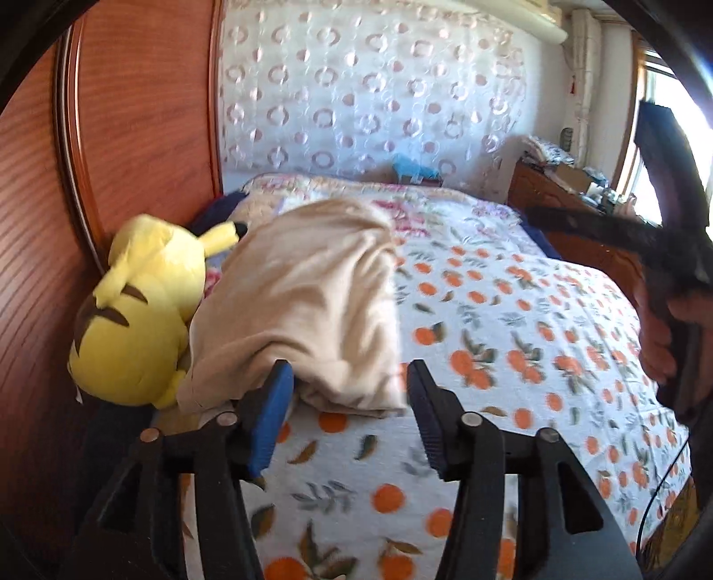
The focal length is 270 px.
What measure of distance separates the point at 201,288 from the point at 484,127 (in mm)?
2108

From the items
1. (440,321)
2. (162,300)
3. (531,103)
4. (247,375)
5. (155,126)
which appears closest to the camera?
(247,375)

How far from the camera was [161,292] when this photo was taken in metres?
0.39

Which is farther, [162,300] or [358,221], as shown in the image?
[162,300]

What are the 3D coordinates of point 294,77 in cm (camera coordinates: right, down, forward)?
(-36.7, -148.8, 137.7)

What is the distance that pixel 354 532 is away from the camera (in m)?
0.12

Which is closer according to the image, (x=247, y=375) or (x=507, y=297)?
(x=247, y=375)

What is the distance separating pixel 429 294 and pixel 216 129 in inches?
42.39

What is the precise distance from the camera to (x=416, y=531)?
0.12m

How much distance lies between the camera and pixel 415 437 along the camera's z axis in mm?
167

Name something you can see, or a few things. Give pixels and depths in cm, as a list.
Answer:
- wooden nightstand [544,192]: 150.2 cm
- orange-print bedsheet [512,357]: 22.5 cm
- folded beige garment [308,308]: 17.7 cm
- yellow plush toy [134,312]: 32.7 cm
- red-brown wooden headboard [147,134]: 47.0 cm

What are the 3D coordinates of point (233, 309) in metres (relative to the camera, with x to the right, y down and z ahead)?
(-0.088, 0.007, 0.196)

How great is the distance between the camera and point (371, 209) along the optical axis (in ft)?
0.92

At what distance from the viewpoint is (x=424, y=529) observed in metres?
0.12

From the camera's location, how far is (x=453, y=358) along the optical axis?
22.0 cm

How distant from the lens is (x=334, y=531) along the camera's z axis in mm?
118

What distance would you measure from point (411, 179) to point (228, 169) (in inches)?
53.43

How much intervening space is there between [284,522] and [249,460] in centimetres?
10.0
